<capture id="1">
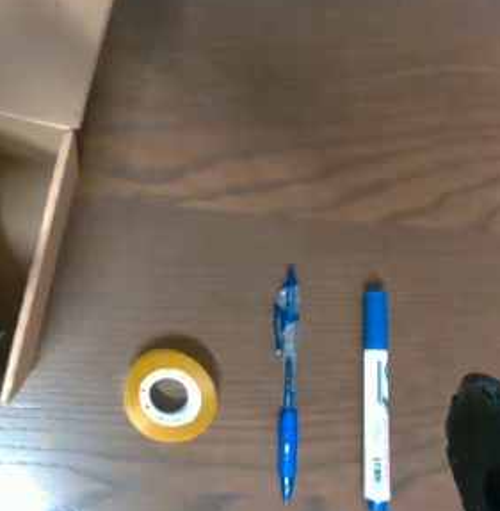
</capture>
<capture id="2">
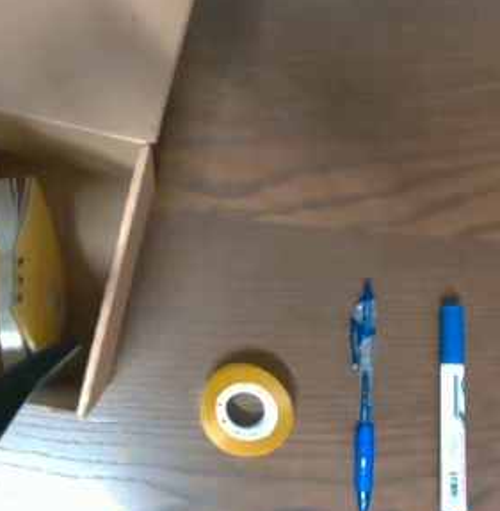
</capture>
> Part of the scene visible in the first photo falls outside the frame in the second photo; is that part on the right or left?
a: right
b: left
a
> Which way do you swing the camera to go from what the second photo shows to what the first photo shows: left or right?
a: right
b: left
a
